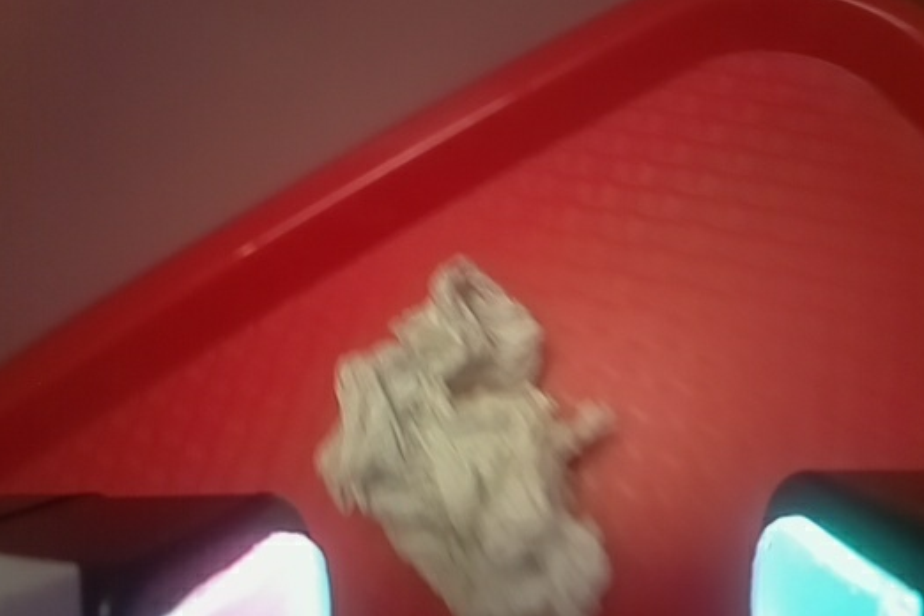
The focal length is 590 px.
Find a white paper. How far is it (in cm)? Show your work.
Position in the image: (450, 446)
Edges: (380, 345), (598, 603)
Size in the image = sqrt((598 - 380)^2 + (603 - 345)^2) = 338 px
Real size ≈ 6.1 cm
Depth = focal length * real size / size in the image = 590 * 6.1 / 338 = 10.6 cm
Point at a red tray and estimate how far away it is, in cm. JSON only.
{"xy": [792, 234], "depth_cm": 14.3}
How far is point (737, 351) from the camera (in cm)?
13.4
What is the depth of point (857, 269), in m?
0.138
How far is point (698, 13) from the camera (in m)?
0.153
